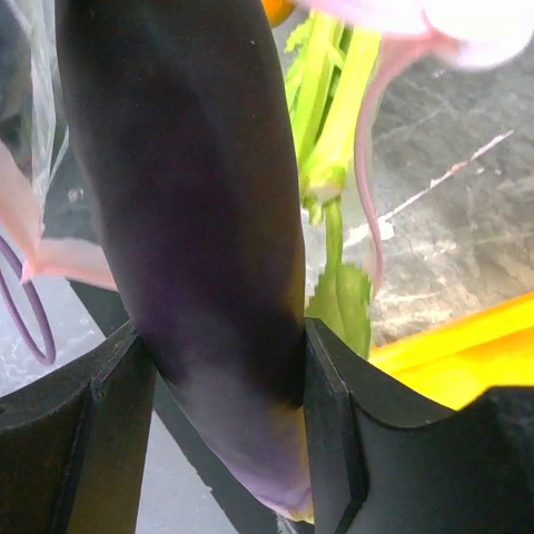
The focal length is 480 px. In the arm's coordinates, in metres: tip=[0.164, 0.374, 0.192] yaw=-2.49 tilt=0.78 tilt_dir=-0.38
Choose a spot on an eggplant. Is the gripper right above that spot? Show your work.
Eggplant: at (169, 61)
Going straight down, the gripper lands at: (371, 238)
Gap right in the image ≈ 0.024 m (as if seen from straight overhead; perspective puts the point's pixel left of the landing spot)
Gap up in the image ≈ 0.065 m
Image right, in the arm's axes = (cos(yaw), sin(yaw)) = (cos(-2.49), sin(-2.49)) = (-0.795, -0.606)
Image up, in the arm's axes = (-sin(yaw), cos(yaw)) = (0.606, -0.795)
Move = gap right * image right + gap up * image up = 0.024 * (-0.795, -0.606) + 0.065 * (0.606, -0.795) = (0.020, -0.066) m
Goal = tip + move = (0.164, 0.374) + (0.020, -0.066) = (0.184, 0.308) m
Distance to move = sqrt(0.020^2 + (-0.066)^2) = 0.069 m
Lined up (within 0.02 m)? 0.069 >= 0.02, so no
